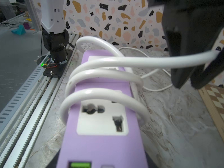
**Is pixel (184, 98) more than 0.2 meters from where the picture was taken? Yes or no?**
Yes.

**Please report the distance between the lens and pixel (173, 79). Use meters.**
0.125 meters.

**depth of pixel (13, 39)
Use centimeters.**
47.1 centimeters.

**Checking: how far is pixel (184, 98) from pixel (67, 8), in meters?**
0.753 meters.

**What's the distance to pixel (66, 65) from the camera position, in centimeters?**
40.8 centimeters.

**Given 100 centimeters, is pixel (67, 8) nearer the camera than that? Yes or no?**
Yes.

